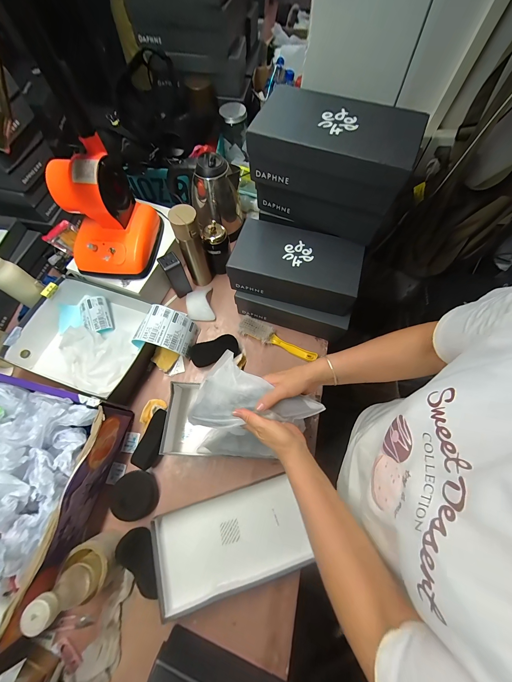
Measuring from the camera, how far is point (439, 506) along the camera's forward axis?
0.221 meters

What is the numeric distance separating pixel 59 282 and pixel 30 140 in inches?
13.97

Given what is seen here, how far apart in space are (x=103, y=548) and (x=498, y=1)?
3.943 feet

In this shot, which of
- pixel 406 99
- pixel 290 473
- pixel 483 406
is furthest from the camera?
pixel 406 99

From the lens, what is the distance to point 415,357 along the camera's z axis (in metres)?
0.388

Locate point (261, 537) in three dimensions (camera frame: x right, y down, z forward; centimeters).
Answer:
(1.1, 41.3, 51.8)

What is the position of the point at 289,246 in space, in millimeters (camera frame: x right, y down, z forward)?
(77, -220, 574)

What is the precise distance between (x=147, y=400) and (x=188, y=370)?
13.0cm

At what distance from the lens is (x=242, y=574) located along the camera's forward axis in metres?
0.493

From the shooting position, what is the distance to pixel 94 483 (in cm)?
52.3

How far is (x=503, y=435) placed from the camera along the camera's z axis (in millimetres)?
195

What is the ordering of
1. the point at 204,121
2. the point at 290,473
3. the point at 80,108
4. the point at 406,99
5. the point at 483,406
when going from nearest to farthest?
1. the point at 483,406
2. the point at 290,473
3. the point at 80,108
4. the point at 406,99
5. the point at 204,121

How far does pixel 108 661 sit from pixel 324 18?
3.716 feet

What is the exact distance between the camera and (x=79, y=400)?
1.596 ft

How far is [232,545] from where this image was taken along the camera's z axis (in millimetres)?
510

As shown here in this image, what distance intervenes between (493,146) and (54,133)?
1282 millimetres

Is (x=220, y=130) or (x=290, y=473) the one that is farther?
(x=220, y=130)

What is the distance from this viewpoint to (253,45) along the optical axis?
89.7 cm

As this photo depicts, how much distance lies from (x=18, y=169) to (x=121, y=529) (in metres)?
0.893

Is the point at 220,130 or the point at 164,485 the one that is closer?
the point at 164,485

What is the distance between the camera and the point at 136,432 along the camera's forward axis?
604 mm

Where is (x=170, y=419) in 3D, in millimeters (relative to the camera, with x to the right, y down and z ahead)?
(-201, 186, 581)

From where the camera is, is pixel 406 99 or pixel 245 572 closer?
pixel 245 572
